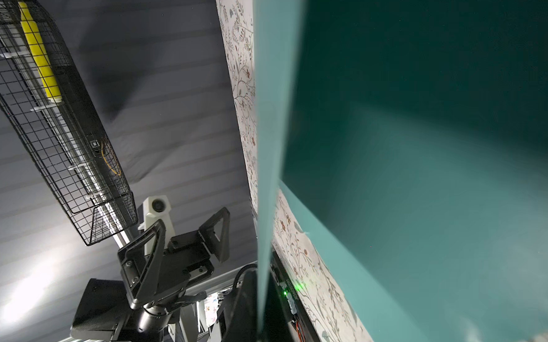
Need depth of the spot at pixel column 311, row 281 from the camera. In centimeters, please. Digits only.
31.5
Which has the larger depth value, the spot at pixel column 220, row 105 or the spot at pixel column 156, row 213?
spot at pixel column 220, row 105
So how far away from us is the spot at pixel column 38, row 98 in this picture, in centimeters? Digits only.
36.7
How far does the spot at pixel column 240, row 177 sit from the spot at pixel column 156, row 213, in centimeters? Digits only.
33.8
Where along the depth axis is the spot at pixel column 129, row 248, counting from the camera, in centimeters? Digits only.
23.7
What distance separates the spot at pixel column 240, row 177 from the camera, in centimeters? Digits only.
64.3
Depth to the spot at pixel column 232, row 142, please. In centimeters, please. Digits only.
58.7
